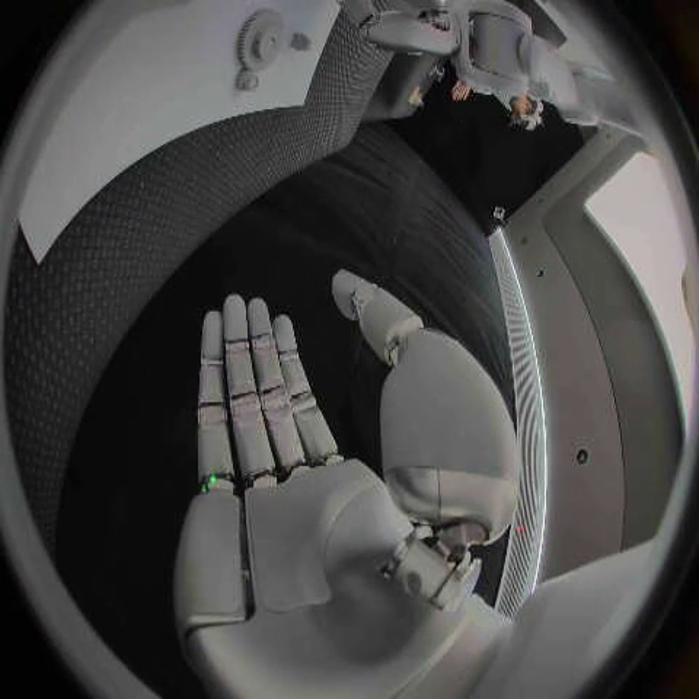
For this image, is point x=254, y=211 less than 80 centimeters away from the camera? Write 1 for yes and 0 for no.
1
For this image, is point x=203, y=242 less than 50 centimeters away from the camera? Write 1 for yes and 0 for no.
1
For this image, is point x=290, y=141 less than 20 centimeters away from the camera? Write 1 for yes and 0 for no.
0
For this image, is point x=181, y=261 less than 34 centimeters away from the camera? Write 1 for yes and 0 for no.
1
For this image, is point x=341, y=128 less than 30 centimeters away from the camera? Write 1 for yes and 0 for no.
0
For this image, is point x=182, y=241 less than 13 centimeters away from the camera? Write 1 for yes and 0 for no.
0
